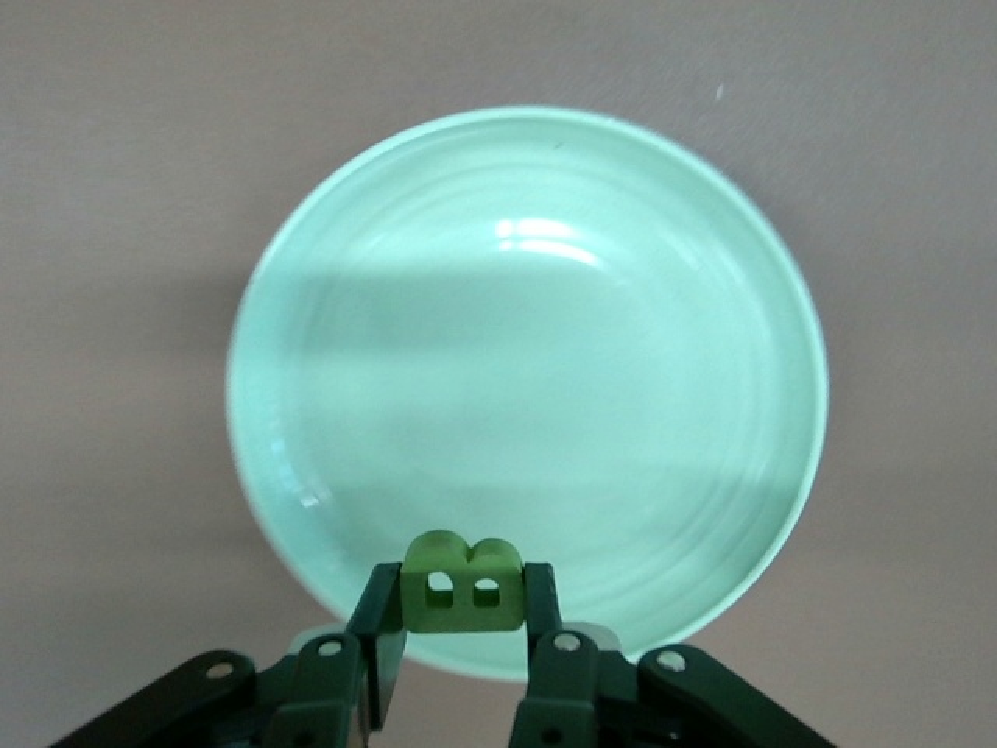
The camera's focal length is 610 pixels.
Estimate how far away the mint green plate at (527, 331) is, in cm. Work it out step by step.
True span ≈ 19.7 cm
Opposite edges: (233, 331), (824, 414)
Apparent span = √((824 − 233)² + (414 − 331)²) = 597 px
Depth = focal length × true span / apparent span = 610 × 19.7 / 597 = 20.1 cm
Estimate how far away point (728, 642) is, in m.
0.24
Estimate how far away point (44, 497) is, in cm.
24.7
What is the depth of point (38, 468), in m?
0.24
